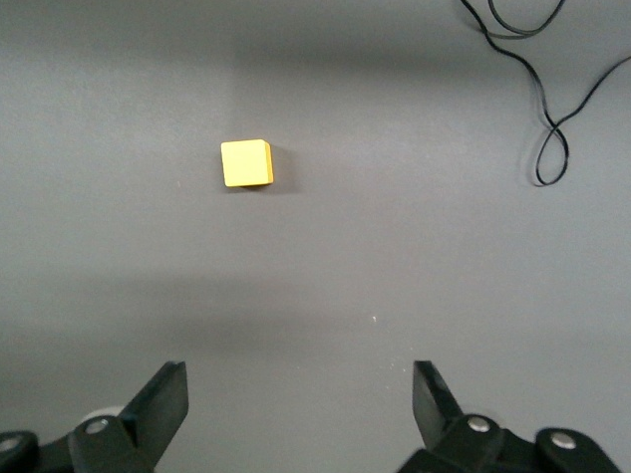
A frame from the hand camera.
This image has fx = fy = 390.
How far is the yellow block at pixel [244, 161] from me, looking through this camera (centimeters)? 43.9 centimeters
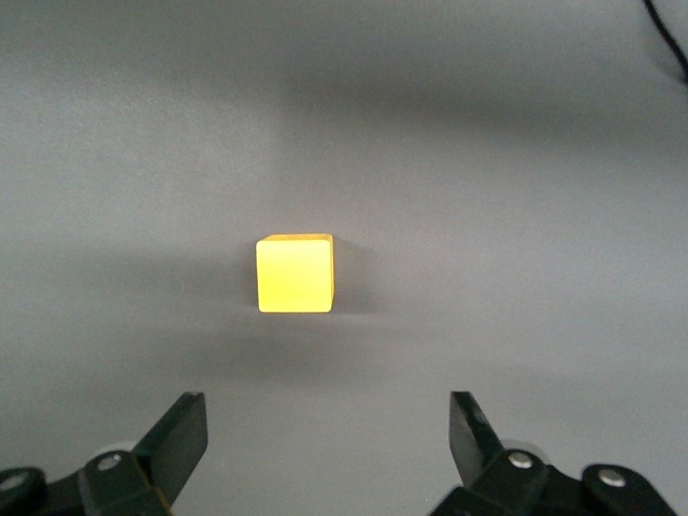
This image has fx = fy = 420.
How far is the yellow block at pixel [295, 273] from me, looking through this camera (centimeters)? 27.9 centimeters
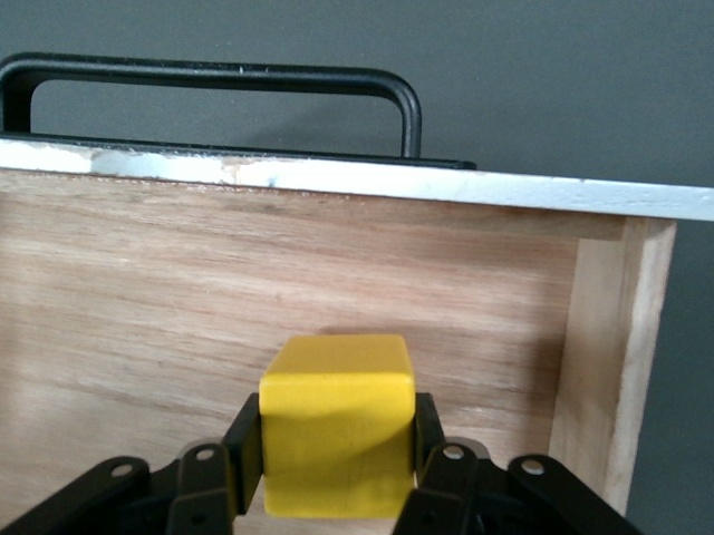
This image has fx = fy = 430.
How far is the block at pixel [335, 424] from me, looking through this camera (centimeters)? 13.5 centimeters
